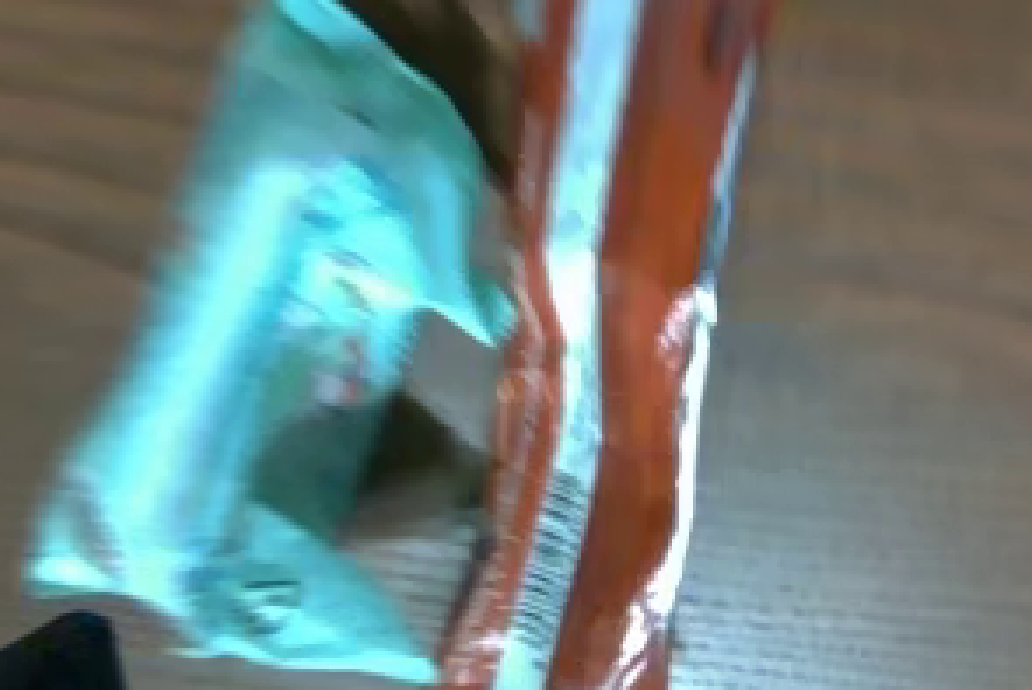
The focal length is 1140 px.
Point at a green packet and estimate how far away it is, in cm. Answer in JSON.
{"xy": [337, 180], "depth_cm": 17.1}
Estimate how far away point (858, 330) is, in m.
0.215
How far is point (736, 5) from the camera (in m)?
0.183
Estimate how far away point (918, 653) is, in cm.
22.5
